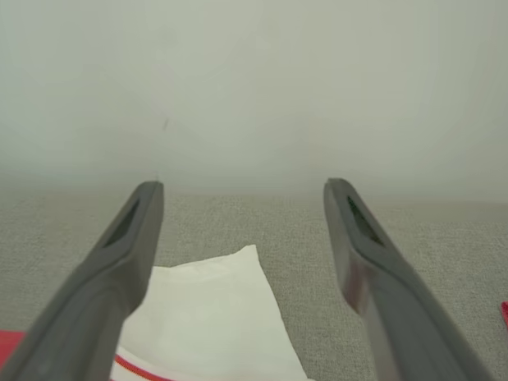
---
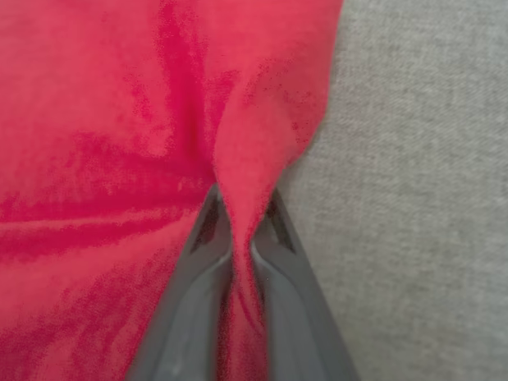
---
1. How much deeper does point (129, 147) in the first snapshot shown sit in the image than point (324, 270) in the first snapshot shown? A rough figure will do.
The camera's distance to point (129, 147) in the first snapshot shown is greater than its distance to point (324, 270) in the first snapshot shown by 25 centimetres.
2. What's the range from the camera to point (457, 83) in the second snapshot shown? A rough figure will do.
From the look of it, point (457, 83) in the second snapshot shown is 11 centimetres from the camera.
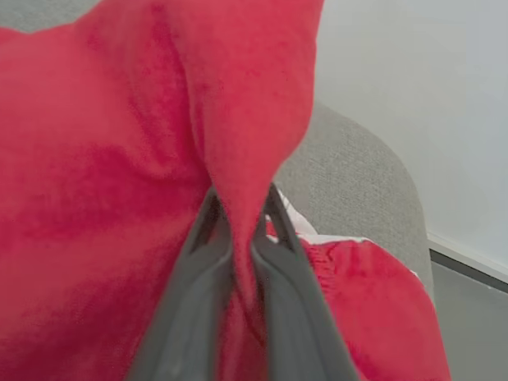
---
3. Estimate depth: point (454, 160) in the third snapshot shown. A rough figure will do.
Seen from the camera, point (454, 160) in the third snapshot shown lies at a depth of 53 centimetres.
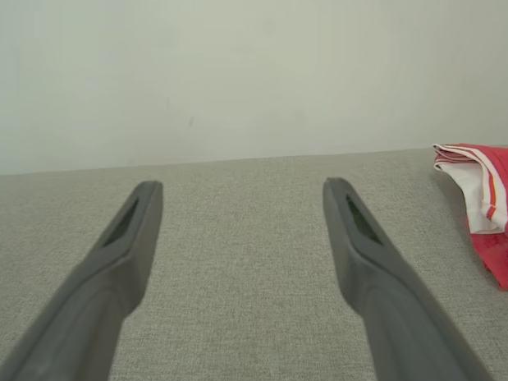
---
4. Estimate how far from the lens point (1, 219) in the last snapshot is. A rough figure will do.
The distance from the camera to point (1, 219) in the last snapshot is 41 centimetres.
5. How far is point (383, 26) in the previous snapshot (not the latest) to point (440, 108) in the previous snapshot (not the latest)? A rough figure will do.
Going straight from point (383, 26) in the previous snapshot (not the latest) to point (440, 108) in the previous snapshot (not the latest) covers 13 centimetres.
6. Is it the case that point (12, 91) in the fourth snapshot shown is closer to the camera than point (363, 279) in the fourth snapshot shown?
no
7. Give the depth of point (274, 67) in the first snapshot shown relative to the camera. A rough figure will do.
From the look of it, point (274, 67) in the first snapshot shown is 48 centimetres from the camera.
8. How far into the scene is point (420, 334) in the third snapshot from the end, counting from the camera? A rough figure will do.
Point (420, 334) in the third snapshot from the end lies at roughly 9 centimetres from the camera.
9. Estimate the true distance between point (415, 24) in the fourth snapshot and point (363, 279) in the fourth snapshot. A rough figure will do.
A string stretched from point (415, 24) in the fourth snapshot to point (363, 279) in the fourth snapshot would measure 61 centimetres.
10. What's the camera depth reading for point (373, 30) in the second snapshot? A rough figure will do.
The depth at point (373, 30) in the second snapshot is 12 centimetres.
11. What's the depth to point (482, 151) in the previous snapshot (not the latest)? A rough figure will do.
The distance from the camera to point (482, 151) in the previous snapshot (not the latest) is 51 centimetres.
